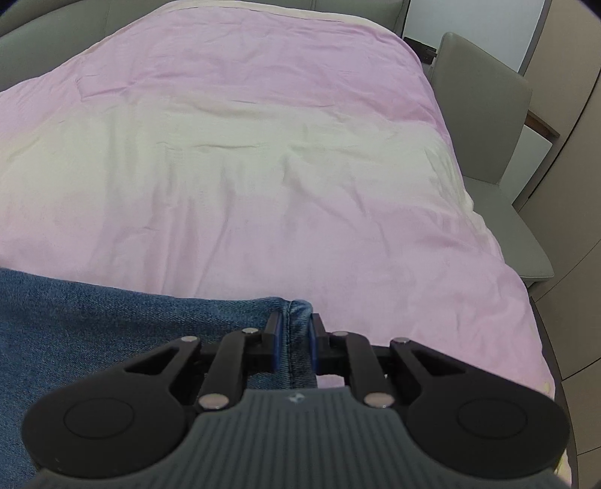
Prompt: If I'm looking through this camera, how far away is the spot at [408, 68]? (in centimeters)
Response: Around 48 cm

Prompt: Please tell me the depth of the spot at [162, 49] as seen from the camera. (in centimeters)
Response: Around 41 cm

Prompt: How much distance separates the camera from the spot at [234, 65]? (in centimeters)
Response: Around 41 cm

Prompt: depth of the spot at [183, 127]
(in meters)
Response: Around 0.32 m

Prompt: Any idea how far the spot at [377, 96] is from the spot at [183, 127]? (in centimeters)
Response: Around 33 cm

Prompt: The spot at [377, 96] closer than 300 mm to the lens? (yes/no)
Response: No

